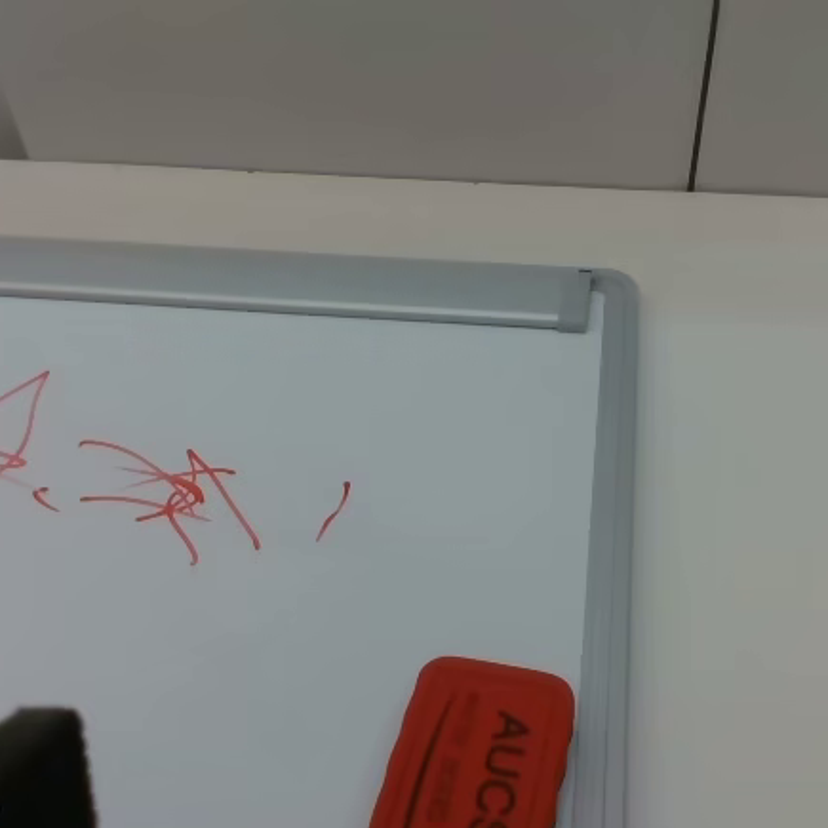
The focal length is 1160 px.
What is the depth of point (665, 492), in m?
0.504
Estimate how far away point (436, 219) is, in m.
0.654
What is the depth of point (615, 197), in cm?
66.9
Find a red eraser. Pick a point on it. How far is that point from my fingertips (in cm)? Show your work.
Where the fingertips would meet: pixel (519, 748), depth ≈ 12.0 cm
Red eraser: pixel (467, 804), depth ≈ 38.3 cm
Ahead = object depth − fingertip depth = 38.3 − 12.0 = 26.3 cm
Right of the fingertips ≈ -1.2 cm
Down from the fingertips ≈ 8.3 cm
Distance = √(ahead² + right² + down²) = √(26.3² + (-1.2)² + 8.3²) = 27.6 cm
